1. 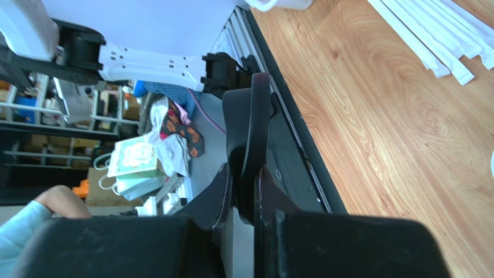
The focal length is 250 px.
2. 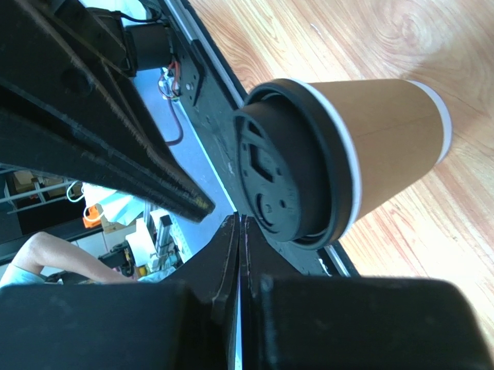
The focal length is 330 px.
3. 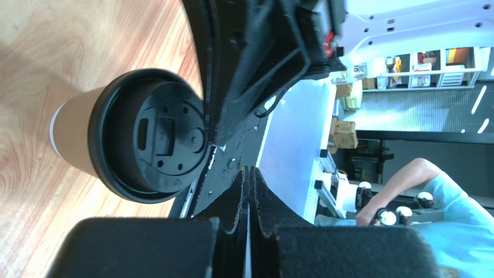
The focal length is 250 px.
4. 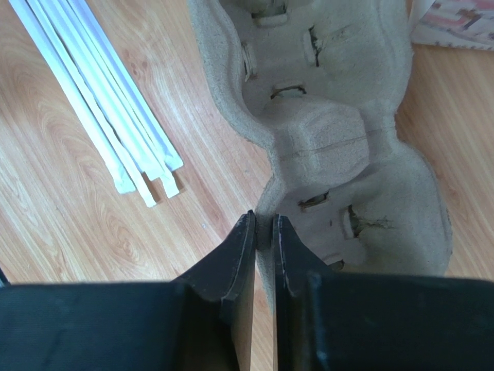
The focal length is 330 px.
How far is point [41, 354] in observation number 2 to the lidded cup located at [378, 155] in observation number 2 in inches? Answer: Around 5.7in.
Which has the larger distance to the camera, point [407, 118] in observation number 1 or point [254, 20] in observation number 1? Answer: Point [254, 20] in observation number 1 is further away.
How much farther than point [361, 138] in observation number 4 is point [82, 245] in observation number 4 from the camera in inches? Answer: Point [82, 245] in observation number 4 is 7.2in farther back.
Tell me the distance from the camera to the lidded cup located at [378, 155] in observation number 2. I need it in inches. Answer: Roughly 5.8in from the viewpoint.
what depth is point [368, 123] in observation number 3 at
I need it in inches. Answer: Close to 167.8in.
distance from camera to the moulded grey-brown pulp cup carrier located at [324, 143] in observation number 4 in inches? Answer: The depth is 6.1in.
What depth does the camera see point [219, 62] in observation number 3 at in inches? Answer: Close to 4.9in.
